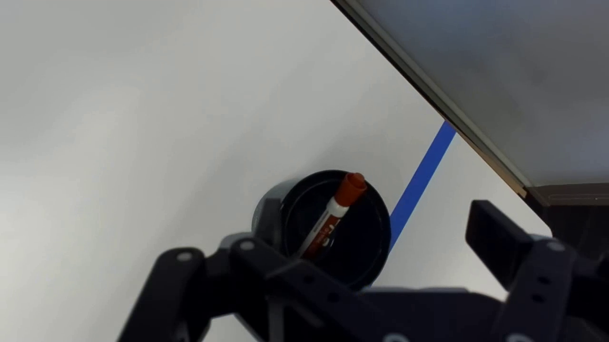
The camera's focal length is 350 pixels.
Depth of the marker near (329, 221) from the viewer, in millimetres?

288

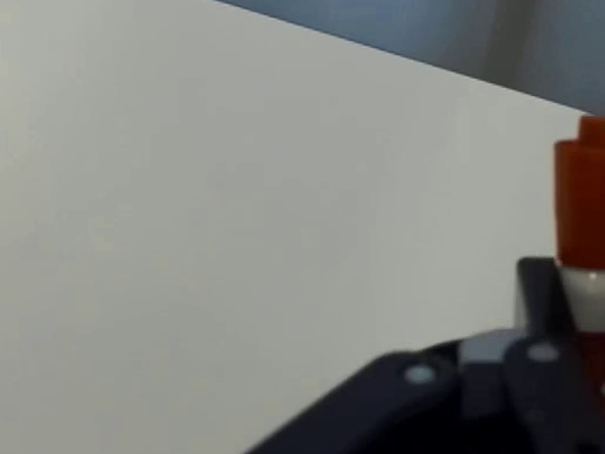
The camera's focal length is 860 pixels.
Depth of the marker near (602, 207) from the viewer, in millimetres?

158

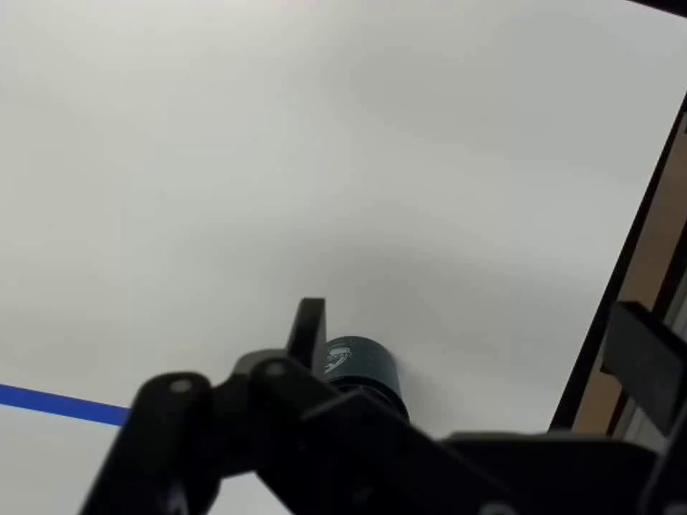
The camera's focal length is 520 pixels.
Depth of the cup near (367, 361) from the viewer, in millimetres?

480

